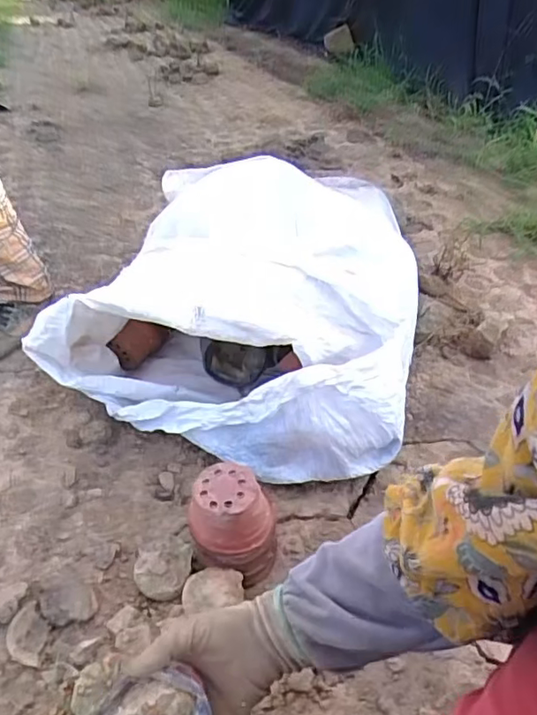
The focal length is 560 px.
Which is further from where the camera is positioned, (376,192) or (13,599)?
(376,192)

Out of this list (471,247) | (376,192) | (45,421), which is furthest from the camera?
(471,247)

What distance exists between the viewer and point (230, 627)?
48.5 centimetres

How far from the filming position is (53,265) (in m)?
1.356

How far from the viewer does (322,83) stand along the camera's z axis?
2417 mm

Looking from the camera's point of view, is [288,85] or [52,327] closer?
[52,327]

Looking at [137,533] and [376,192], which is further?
[376,192]

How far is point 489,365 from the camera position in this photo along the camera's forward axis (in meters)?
1.044

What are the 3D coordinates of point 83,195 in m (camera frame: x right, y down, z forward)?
(-0.568, -0.497, 1.724)

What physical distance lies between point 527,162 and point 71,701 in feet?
5.804

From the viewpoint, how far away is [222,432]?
2.597ft

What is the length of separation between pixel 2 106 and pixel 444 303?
211.5 cm

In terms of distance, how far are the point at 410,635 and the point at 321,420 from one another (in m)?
0.320

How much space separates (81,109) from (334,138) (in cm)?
105.4

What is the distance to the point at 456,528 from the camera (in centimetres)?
30.5

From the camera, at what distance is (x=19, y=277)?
1.071 metres

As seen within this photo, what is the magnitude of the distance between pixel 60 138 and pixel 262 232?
4.790 feet

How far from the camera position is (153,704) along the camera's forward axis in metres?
0.467

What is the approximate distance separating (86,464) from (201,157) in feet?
4.752

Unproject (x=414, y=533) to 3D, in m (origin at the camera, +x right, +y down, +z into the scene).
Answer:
(0.095, 0.115, 0.367)

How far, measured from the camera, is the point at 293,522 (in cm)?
78.4

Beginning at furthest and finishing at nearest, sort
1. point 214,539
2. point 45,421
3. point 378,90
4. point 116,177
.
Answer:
1. point 378,90
2. point 116,177
3. point 45,421
4. point 214,539

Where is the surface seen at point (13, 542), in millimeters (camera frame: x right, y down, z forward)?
(-346, 251, 763)
